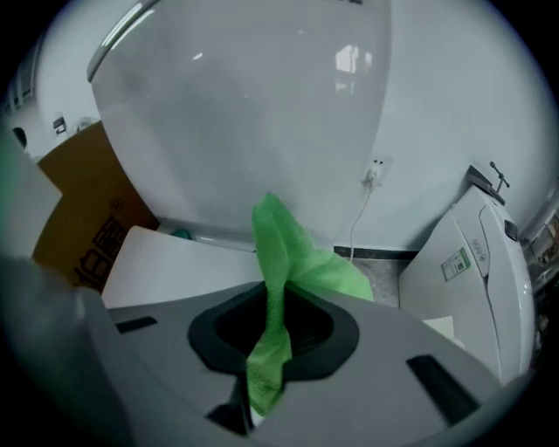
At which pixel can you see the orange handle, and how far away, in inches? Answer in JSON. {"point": null, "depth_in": null}
